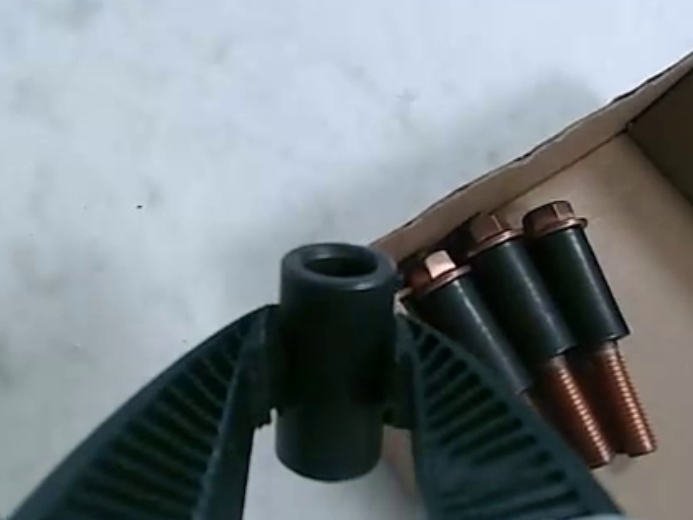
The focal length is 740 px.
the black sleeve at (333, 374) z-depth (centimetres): 12.5
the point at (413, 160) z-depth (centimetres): 24.0
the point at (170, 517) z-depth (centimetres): 8.7
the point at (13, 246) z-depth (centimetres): 20.1
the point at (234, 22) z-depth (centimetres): 24.5
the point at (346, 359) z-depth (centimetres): 12.4
